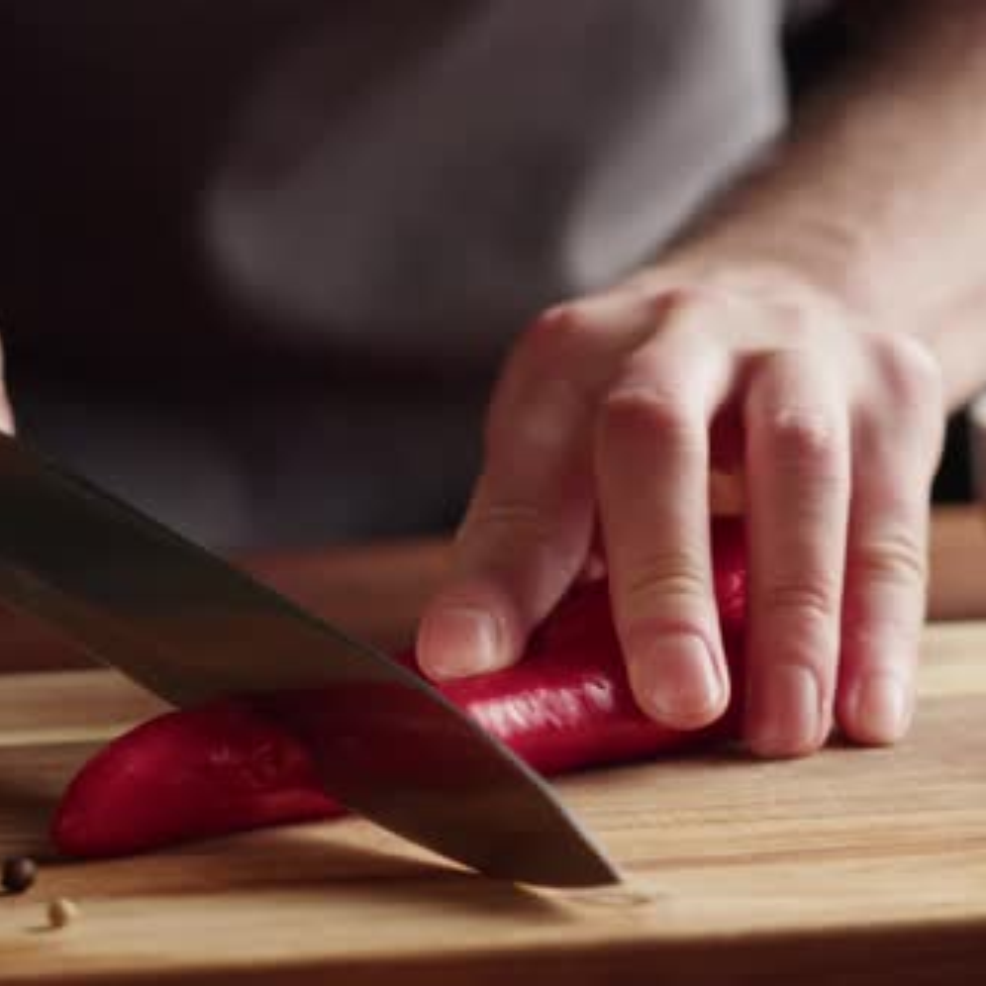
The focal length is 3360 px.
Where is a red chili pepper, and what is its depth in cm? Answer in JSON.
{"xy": [280, 779], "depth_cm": 71.7}
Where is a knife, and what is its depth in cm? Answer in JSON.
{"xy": [209, 640], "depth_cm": 74.1}
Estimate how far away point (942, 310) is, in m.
1.01
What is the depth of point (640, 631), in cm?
76.4
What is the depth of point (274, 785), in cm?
71.8
